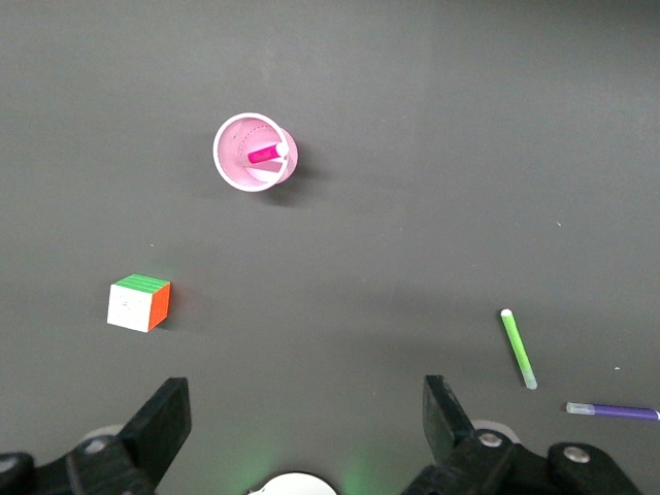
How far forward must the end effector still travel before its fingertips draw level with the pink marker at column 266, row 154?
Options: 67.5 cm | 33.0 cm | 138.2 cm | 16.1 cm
33.0 cm
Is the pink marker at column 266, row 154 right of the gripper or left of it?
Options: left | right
left
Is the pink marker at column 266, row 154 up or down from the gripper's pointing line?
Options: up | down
up
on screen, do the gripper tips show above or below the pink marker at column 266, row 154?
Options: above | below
below
